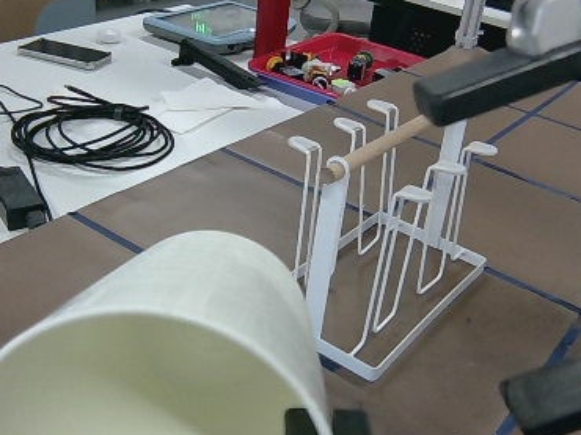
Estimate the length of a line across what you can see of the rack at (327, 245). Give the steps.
Physical span ≈ 23.8 cm
Opposite edges: (390, 105), (402, 352)
Span in pixels = √((402 - 390)² + (352 - 105)²) = 247 px
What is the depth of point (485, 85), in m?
0.165
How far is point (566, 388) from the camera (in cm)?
20.6
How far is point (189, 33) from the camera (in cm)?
148.1
